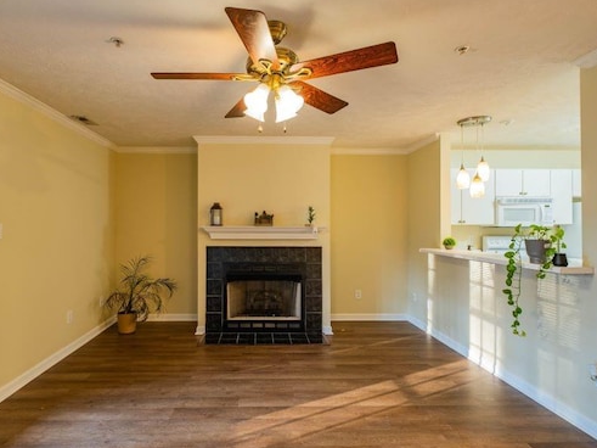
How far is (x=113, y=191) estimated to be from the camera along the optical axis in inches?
168

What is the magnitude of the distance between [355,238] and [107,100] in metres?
3.43

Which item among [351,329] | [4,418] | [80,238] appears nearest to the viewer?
[4,418]

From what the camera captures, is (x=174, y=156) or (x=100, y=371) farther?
(x=174, y=156)

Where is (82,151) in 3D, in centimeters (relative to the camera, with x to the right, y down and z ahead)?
(-243, -81, 347)

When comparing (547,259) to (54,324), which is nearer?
(547,259)

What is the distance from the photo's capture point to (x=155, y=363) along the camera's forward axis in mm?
3080

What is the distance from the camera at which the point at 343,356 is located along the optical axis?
3.45 meters

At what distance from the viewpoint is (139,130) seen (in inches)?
141

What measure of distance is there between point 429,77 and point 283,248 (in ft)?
7.89

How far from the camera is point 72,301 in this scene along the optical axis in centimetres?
329

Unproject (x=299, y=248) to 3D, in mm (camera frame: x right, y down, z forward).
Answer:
(-5, 313, 4154)

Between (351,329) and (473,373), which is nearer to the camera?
(473,373)

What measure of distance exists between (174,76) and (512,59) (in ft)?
6.99

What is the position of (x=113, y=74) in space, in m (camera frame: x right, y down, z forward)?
(-1.33, -1.07, 2.25)

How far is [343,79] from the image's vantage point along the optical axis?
2493 millimetres

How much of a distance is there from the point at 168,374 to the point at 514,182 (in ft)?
15.1

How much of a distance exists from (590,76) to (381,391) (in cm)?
265

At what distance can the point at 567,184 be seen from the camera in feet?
15.1

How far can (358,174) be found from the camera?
4773mm

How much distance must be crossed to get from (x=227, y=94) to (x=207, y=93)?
0.17 m

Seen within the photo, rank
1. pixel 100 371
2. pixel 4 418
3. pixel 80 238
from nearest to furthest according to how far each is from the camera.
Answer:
pixel 4 418 → pixel 100 371 → pixel 80 238

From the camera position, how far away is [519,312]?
2707 millimetres
